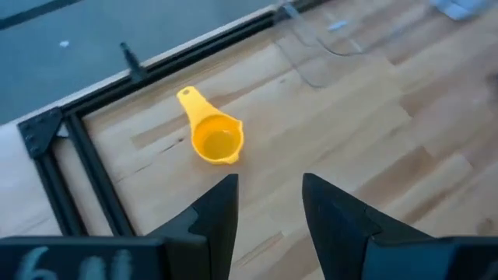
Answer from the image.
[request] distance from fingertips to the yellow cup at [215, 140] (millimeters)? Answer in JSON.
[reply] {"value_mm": 291}
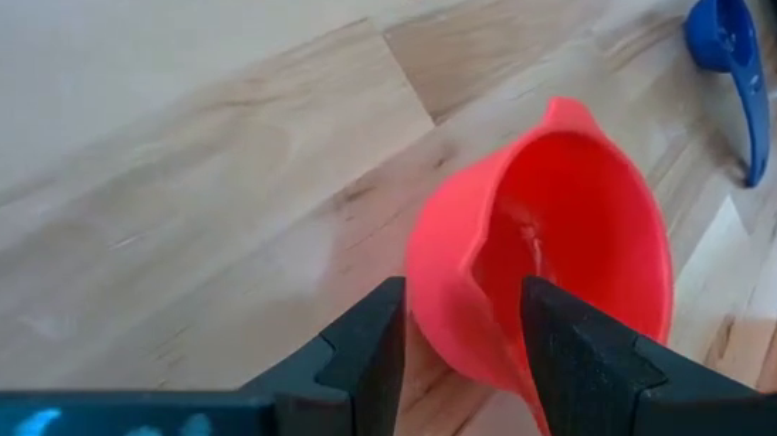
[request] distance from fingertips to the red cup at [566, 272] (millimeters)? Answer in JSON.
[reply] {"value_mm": 69}
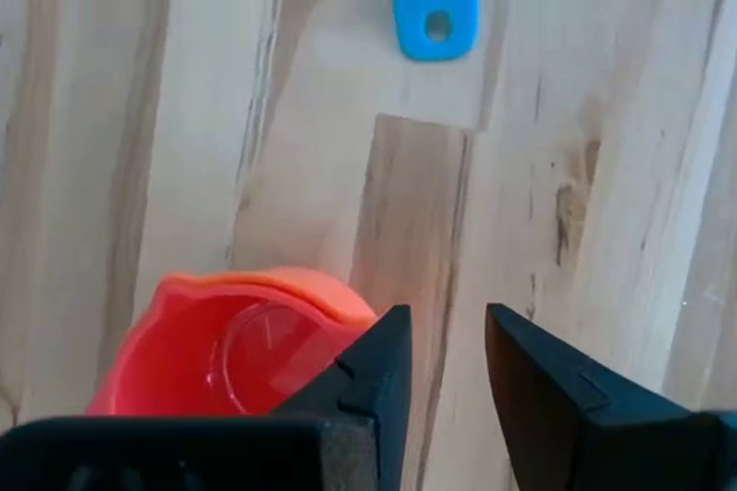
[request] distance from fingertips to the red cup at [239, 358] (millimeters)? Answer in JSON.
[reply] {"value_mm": 107}
